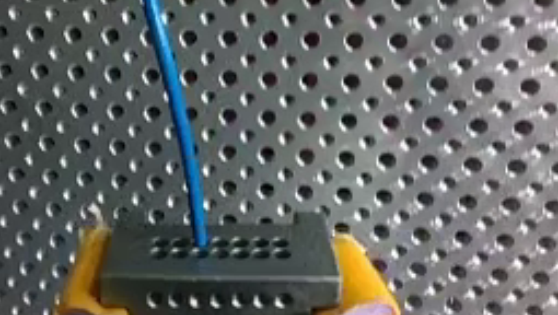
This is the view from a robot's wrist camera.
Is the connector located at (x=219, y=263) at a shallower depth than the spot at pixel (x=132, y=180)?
Yes
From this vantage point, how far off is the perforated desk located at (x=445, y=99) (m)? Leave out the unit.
0.325
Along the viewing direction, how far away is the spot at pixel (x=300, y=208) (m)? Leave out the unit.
0.351
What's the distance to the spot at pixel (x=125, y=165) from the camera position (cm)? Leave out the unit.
34.9
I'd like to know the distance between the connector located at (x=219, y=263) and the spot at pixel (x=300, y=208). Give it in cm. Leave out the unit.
24.3
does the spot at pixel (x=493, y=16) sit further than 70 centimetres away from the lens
No
